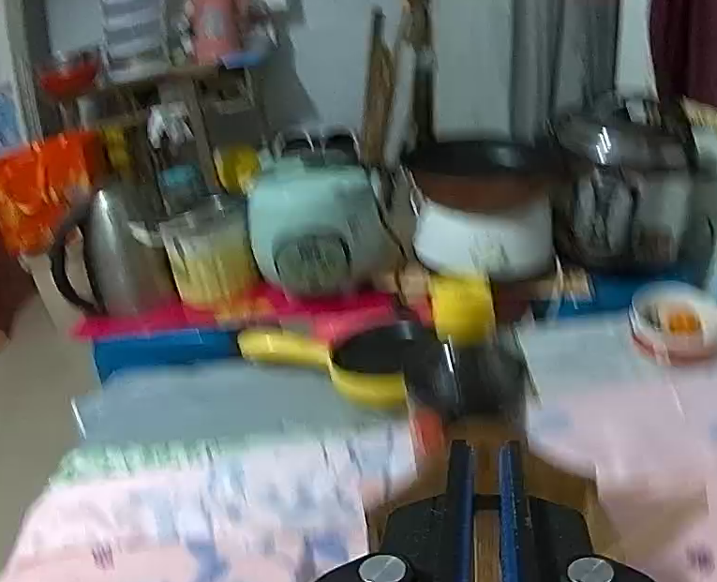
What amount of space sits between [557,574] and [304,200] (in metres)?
0.794

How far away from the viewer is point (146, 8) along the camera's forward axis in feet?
5.724

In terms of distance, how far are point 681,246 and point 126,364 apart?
0.971 metres

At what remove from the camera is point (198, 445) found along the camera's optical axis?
0.645 meters

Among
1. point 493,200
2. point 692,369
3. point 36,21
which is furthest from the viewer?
point 36,21

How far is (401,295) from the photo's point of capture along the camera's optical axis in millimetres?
909

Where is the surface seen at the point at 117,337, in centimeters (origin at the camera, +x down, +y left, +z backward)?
(7.3, 41.1, -91.3)

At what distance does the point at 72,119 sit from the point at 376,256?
1.650 metres

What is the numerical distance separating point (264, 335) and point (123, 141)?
1496 mm

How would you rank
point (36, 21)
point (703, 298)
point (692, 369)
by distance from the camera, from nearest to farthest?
point (692, 369), point (703, 298), point (36, 21)

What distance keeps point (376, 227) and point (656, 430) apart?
0.522 m

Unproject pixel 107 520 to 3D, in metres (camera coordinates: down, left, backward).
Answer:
(0.226, 0.270, -0.522)

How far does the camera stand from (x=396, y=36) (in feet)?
7.042

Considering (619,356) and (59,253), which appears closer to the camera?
(619,356)

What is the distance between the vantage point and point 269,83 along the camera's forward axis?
7.341ft

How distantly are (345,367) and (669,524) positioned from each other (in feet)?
1.321

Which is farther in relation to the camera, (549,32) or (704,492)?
(549,32)

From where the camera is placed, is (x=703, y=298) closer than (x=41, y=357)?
Yes

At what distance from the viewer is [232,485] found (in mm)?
546

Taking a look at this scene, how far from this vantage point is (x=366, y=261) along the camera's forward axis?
2.965 ft

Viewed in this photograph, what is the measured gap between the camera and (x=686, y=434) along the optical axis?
1.689ft

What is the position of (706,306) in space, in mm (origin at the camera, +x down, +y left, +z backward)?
(18, -440, -639)

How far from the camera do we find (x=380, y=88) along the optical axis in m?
2.226
